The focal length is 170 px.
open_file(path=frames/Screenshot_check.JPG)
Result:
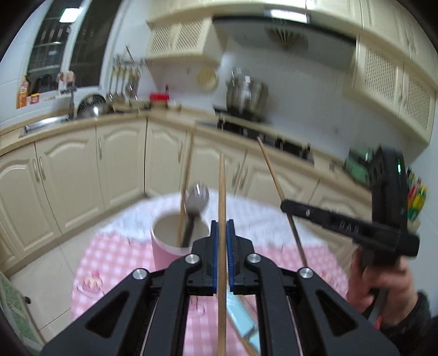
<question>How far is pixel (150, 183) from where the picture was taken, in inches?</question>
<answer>53.8 inches</answer>
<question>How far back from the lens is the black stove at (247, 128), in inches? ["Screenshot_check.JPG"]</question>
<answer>37.2 inches</answer>
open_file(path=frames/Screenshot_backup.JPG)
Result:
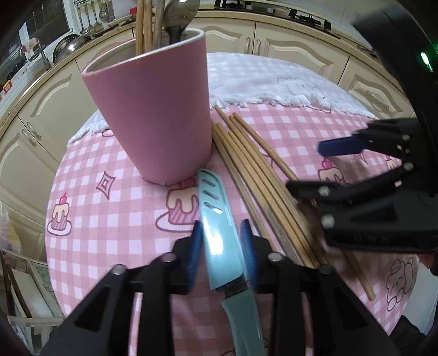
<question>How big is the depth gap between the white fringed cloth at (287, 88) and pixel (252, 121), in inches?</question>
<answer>1.3 inches</answer>
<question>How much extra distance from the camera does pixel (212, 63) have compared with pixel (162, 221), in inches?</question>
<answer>5.1 inches</answer>
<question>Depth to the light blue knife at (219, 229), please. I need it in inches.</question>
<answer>4.6 inches</answer>
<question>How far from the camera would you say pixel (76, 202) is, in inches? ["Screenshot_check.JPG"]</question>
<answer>32.2 inches</answer>
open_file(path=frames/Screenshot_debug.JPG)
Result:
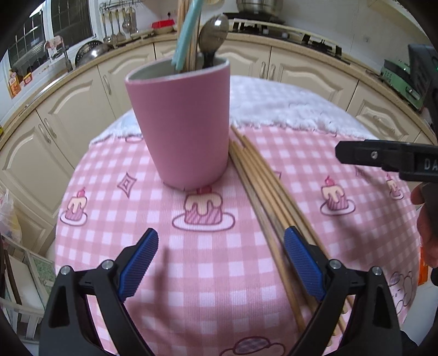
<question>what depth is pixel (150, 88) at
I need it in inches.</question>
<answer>3.2 inches</answer>
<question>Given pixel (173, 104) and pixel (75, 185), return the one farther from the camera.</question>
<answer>pixel (75, 185)</answer>
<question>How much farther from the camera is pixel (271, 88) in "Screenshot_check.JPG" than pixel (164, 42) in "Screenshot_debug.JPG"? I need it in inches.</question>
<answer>16.3 inches</answer>
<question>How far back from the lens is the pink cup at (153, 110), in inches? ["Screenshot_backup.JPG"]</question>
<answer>3.1 inches</answer>
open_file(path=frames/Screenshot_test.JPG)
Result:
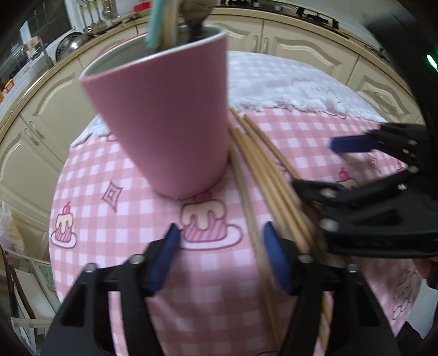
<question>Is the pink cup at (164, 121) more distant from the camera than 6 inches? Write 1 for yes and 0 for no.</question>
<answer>0</answer>
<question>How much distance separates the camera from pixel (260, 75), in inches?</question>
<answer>8.7 inches</answer>
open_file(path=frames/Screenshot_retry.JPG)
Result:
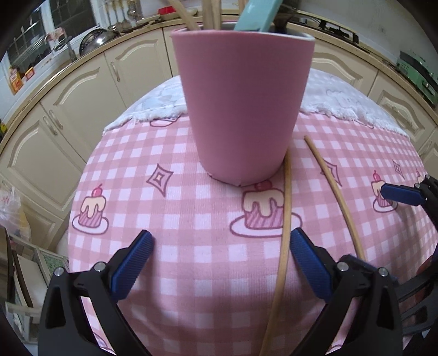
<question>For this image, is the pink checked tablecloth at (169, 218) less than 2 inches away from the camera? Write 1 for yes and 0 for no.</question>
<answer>0</answer>
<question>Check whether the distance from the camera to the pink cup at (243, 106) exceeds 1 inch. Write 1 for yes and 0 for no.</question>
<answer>1</answer>
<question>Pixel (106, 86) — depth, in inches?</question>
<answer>26.8 inches</answer>
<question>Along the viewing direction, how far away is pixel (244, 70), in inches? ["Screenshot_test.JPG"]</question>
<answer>9.0 inches</answer>
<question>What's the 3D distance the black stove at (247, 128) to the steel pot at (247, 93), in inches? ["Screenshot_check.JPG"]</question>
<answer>9.8 inches</answer>
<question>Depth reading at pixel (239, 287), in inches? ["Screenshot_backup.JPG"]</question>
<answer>3.8 inches</answer>
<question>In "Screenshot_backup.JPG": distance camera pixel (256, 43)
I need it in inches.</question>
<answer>21.1 inches</answer>
